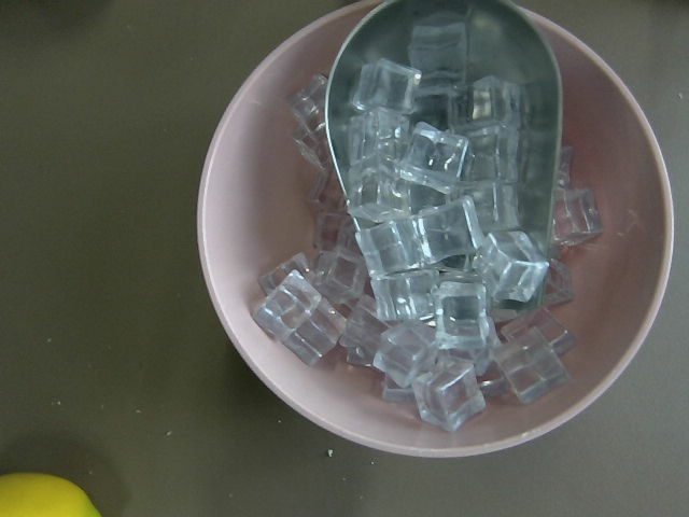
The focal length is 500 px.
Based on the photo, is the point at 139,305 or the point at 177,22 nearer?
the point at 139,305

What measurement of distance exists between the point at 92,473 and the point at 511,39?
33.3 cm

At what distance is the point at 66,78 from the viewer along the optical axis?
0.338 metres

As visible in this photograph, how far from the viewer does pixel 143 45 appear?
33.7cm

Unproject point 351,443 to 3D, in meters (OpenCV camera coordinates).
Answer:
(0.003, 0.111, 0.296)

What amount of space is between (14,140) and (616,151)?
1.200 ft

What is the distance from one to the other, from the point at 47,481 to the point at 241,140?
0.741 ft

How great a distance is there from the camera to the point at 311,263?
28.2cm

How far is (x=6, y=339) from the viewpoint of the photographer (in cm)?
32.0

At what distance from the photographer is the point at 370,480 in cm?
29.2

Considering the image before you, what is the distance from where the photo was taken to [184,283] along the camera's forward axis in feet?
1.035

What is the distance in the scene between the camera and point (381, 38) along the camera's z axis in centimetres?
22.0

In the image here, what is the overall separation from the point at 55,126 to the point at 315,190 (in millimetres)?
190

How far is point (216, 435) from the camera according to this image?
0.302 m

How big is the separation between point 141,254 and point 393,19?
210mm

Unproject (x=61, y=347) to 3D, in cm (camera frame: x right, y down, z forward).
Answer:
(-18.1, 5.8, 31.6)

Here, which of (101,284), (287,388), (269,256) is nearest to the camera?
(287,388)

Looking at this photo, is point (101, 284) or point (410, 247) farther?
point (101, 284)

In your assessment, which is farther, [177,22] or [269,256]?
[177,22]

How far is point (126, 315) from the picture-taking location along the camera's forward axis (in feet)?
1.036

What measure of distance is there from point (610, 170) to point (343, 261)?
13.4 cm

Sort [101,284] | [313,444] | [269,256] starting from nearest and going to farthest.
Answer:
[269,256]
[313,444]
[101,284]

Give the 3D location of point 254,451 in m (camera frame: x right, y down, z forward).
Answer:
(-0.055, 0.117, 0.299)
